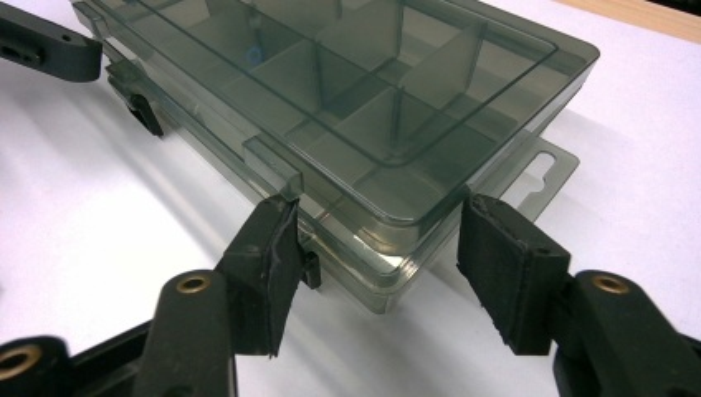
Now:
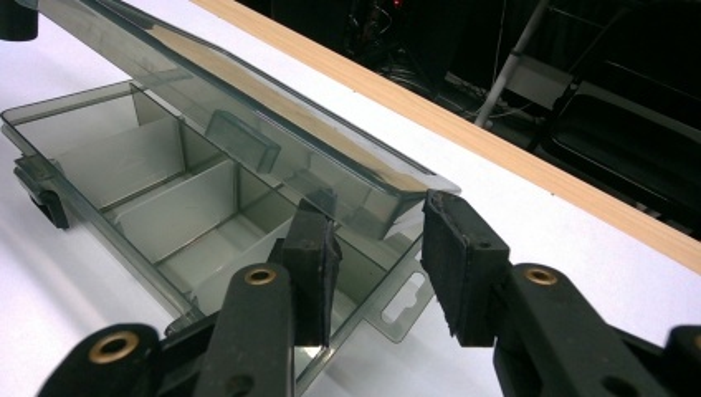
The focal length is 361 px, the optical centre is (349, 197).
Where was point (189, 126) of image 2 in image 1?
[260, 12]
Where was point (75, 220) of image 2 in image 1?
[168, 128]
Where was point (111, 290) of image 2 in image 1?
[206, 190]
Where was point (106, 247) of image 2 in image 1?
[197, 149]
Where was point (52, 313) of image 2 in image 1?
[158, 211]
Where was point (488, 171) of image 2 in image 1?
[637, 37]
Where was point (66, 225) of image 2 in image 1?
[161, 133]
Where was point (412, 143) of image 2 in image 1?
[526, 15]
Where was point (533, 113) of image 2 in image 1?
out of view
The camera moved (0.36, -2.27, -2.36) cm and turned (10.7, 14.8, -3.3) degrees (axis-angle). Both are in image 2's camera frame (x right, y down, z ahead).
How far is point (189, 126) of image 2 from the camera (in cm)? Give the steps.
In image 1: (260, 12)
Lens distortion: small
With the camera's turn undone = (260, 12) rotated by (-10.7, -14.8, 3.3) degrees = (173, 70)
Shift in y = 70 − 126 = -56 px
Pixels from centre = 70 − 197 = -127 px
Depth = (focal length × move down − pixels from centre × move ahead) / shift = (361 × (-2.27) − (-127) × (-2.36)) / (-56) = (-819.47 − 299.72) / (-56) = -1119.19 / (-56) = 20.0 cm
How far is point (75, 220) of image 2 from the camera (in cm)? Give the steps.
In image 1: (168, 128)
Lens distortion: small
With the camera's turn undone = (168, 128) rotated by (-10.7, -14.8, 3.3) degrees = (40, 175)
Shift in y = 175 − 220 = -45 px
Pixels from centre = 175 − 197 = -22 px
Depth = (focal length × move down − pixels from centre × move ahead) / shift = (361 × (-2.27) − (-22) × (-2.36)) / (-45) = (-819.47 − 51.92) / (-45) = -871.39 / (-45) = 19.4 cm
